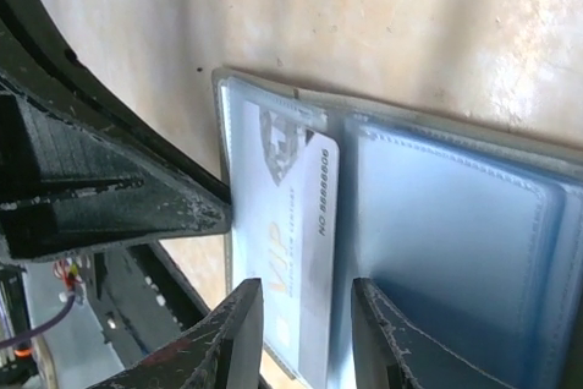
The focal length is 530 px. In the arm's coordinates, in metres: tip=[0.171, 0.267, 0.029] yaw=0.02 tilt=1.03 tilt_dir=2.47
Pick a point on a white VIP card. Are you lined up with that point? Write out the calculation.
White VIP card: at (284, 158)
Going straight down, the gripper lands at: (332, 281)
Error right in the picture ≈ -0.023 m
Error up in the picture ≈ 0.033 m
Picture right, in the arm's axes = (cos(yaw), sin(yaw)) = (cos(0.02), sin(0.02)) = (1.000, 0.020)
Picture up, in the arm's axes = (-sin(yaw), cos(yaw)) = (-0.020, 1.000)
Move = error right × picture right + error up × picture up = -0.023 × (1.000, 0.020) + 0.033 × (-0.020, 1.000) = (-0.024, 0.033) m
New position = tip + move = (0.171, 0.267) + (-0.024, 0.033) = (0.147, 0.300) m
Distance to move = √((-0.024)² + 0.033²) = 0.041 m
Lined up (within 0.02 m)? 0.041 ≥ 0.02, so no
